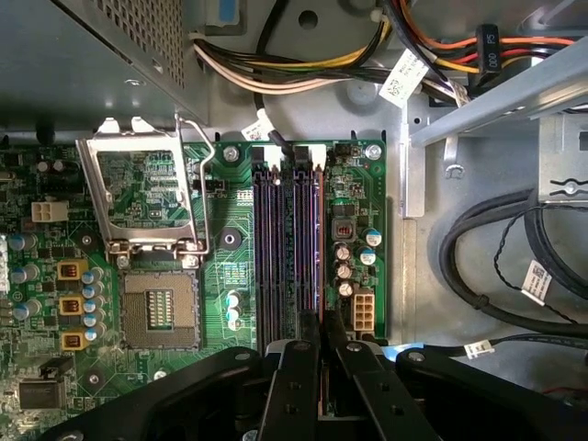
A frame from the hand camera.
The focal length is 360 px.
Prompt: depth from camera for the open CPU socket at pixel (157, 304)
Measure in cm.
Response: 18.8 cm

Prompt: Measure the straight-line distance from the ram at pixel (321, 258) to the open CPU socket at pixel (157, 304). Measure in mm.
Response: 89 mm

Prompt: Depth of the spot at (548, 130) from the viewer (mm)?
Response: 141 mm

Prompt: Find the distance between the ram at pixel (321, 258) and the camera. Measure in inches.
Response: 6.7 in

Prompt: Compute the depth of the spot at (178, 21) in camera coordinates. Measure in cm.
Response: 14.6 cm

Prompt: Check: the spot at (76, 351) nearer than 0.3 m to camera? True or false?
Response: true

